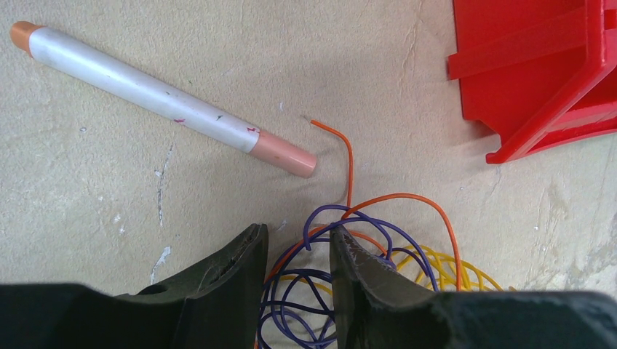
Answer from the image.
Operator: How far are the point at column 436, row 185 and the point at column 116, row 158 from each other, in cm?
Robot: Roughly 16.8 cm in a straight line.
Operator: How much distance separates the camera from the point at column 377, row 81, in cm?
Robot: I'd estimate 17.0 cm.
Operator: Can you tell how much farther the camera is from the point at column 401, row 211 than from the point at column 73, row 138, in cm?
Robot: Just about 5.9 cm.
Operator: Of the two, the point at column 121, row 82 and the point at column 436, row 185, which one is farther back?
Robot: The point at column 436, row 185 is the more distant one.
Operator: What's the distance from my viewpoint to the point at column 311, row 315, in cm?
Robot: Somewhere near 16.7 cm.
Operator: Where along the depth axis is the point at column 116, row 158, counting from the camera, in cm?
Robot: Maybe 12.9 cm.
